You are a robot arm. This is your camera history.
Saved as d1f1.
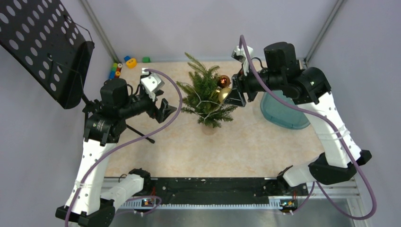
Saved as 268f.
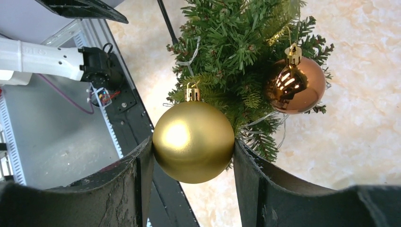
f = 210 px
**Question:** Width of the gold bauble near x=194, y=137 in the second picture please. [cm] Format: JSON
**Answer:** {"estimate_cm": 5.4}

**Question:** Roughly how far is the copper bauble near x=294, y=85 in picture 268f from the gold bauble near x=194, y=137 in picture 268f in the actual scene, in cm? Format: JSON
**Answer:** {"estimate_cm": 8.2}

